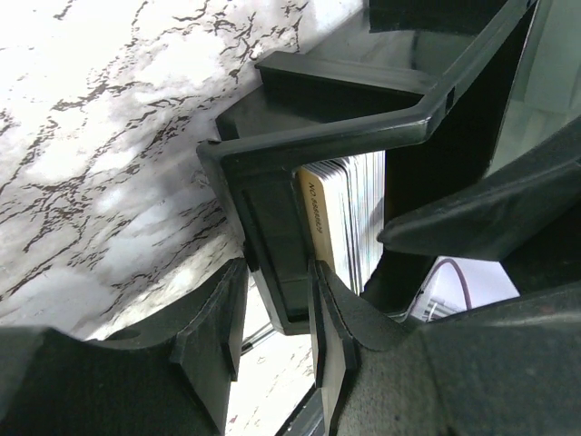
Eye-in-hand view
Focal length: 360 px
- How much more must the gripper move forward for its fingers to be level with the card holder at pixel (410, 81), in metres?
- I'd say 0.028 m.
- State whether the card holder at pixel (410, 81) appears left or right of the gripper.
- Hmm, right.
